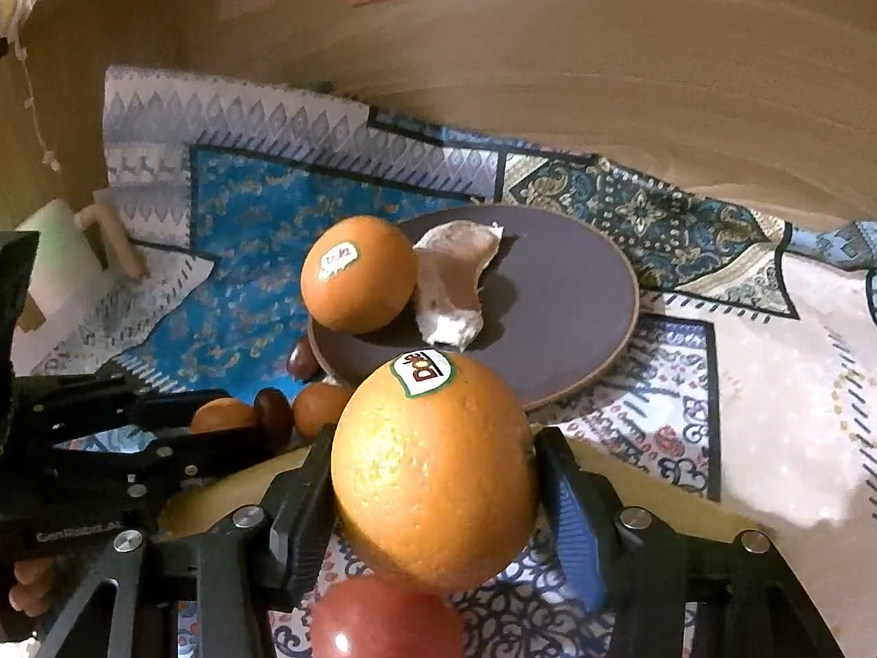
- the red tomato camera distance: 3.6 in
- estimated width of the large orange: 1.9 in
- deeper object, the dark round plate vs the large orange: the dark round plate
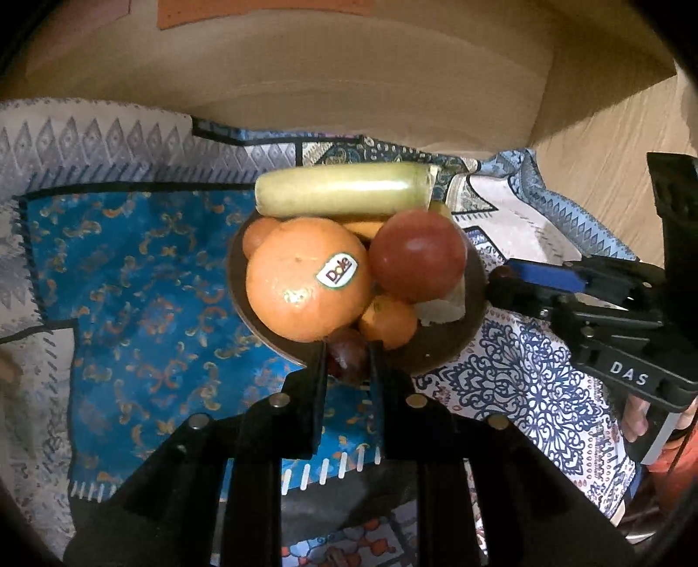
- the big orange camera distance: 4.6 in
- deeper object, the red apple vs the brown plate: the brown plate
